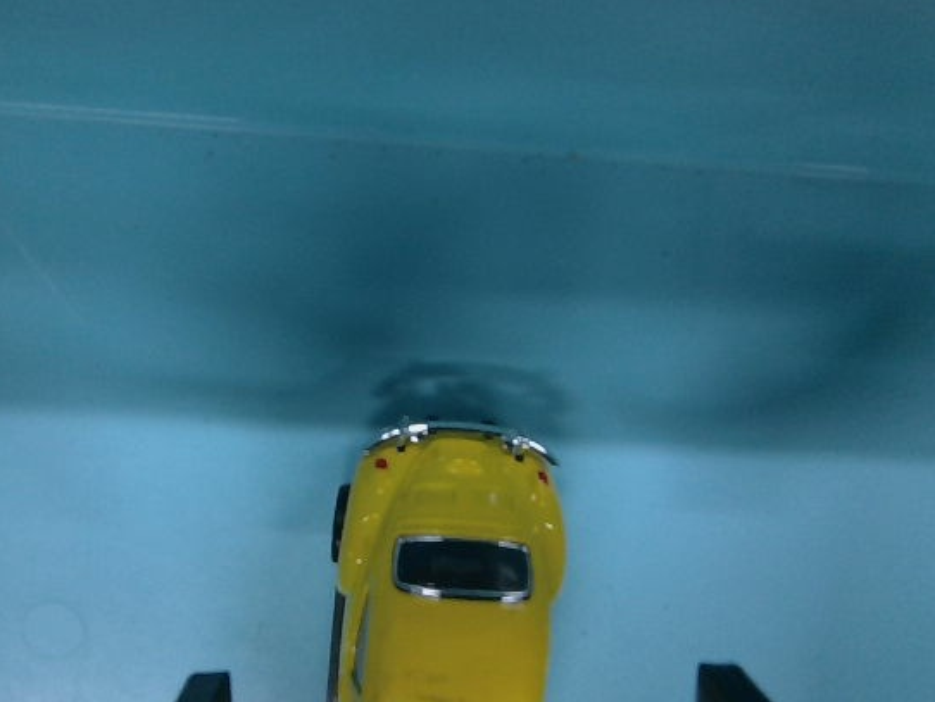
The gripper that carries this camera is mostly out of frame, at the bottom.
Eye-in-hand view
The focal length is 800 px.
Query: Checking: how far is the yellow beetle car at <440, 659> from my camera right now (meters)?
Result: 0.139 m
Query: Which way, up or down in its own camera frame, should the end effector shift to point directly at the yellow beetle car at <440, 659>?
Result: up
Query: What's the lateral misalignment of the yellow beetle car at <440, 659> relative to the jaws (meters)?
Result: left: 0.005 m
